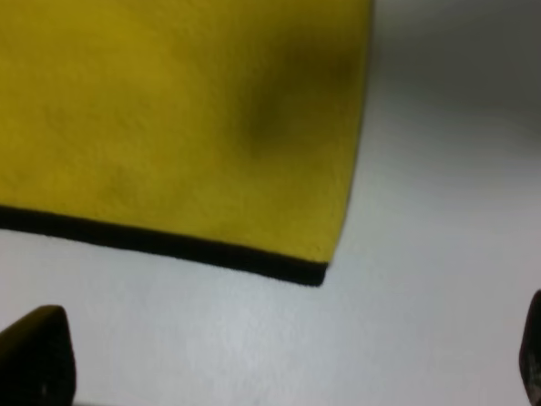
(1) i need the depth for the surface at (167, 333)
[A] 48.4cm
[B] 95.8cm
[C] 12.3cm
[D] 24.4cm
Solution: D
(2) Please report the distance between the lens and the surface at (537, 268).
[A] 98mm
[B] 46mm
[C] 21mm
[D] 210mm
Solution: D
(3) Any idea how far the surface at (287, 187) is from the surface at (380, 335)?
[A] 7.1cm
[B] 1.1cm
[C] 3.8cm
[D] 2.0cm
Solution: A
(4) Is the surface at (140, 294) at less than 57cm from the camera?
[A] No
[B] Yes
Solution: B
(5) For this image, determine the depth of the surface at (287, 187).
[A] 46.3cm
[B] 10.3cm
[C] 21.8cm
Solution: C
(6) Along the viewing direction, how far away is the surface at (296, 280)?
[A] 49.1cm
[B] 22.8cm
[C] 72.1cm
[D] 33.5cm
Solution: B
